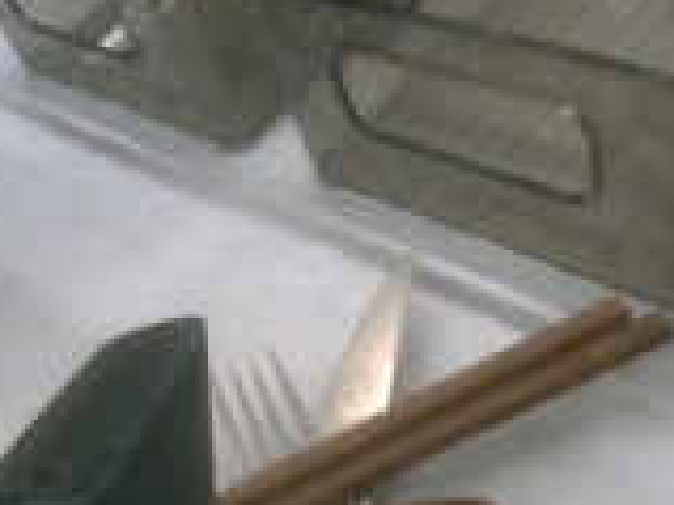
[INFO] the point at x=426, y=116 → the point at x=307, y=320 length (cm): 8.9
[INFO] straight-line distance the point at x=252, y=405 to the point at x=544, y=456 (cm): 8.3
[INFO] lens-to-point at x=616, y=328 distance (cm): 21.4
[INFO] the point at x=307, y=320 depth (cm): 27.4
[INFO] depth at the point at x=498, y=307 (cm): 25.7
